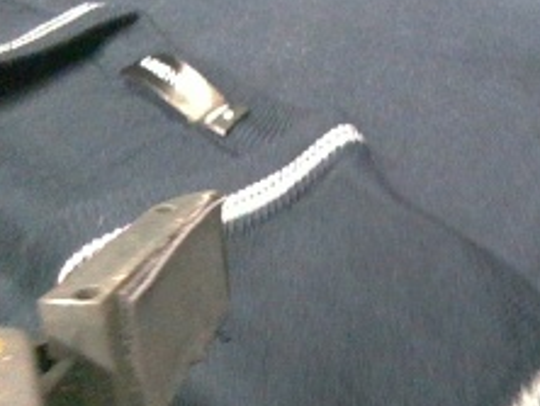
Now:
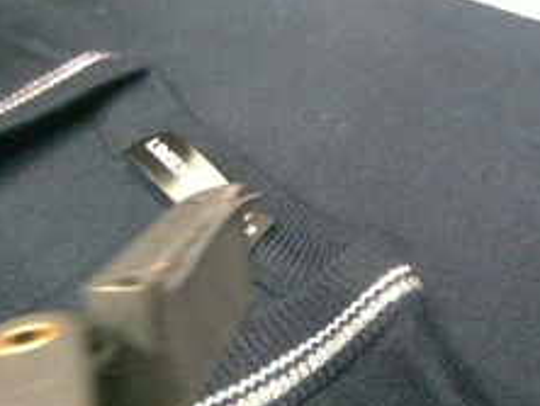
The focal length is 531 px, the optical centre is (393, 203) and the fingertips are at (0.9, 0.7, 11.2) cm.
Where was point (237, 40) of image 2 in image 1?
out of view
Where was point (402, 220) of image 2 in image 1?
[353, 108]
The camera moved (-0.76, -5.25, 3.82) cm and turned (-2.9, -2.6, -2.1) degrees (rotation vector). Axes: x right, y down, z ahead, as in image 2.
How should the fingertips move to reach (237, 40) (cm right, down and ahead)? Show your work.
Same point in image 1: out of view, so can't triangulate
Depth ~ 22.6 cm
Right of the camera = (x - centre x) * depth / focal length = (237 - 393) * 22.6 / 531 = -6.6 cm
Down from the camera = (y - centre y) * depth / focal length = (40 - 203) * 22.6 / 531 = -6.9 cm
Offset = (right, down, depth) - fingertips = (-6.6, -6.9, 22.6) - (0.9, 0.7, 11.2) = (-7.5, -7.6, 11.4) cm
Between the fingers? no
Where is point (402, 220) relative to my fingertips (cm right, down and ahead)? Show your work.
Same point in image 1: (353, 108)
Lens distortion: small
Corrected for the turn = (353, 108) rotated by (2.9, 2.6, 2.1) degrees = (381, 79)
Parallax in y = 79 - 220 = -141 px
Pixels from centre = 79 - 203 = -124 px
Depth = (focal length * move down - pixels from centre * move ahead) / parallax = (531 * (-5.25) - (-124) * 3.82) / (-141) = (-2787.75 - (-473.68)) / (-141) = -2314.07 / (-141) = 16.4 cm
Right of the camera = (x - centre x) * depth / focal length = (402 - 393) * 16.4 / 531 = 0.3 cm
Down from the camera = (y - centre y) * depth / focal length = (220 - 203) * 16.4 / 531 = 0.5 cm
Offset = (right, down, depth) - fingertips = (0.3, 0.5, 16.4) - (0.9, 0.7, 11.2) = (-0.6, -0.2, 5.2) cm
Between the fingers? no
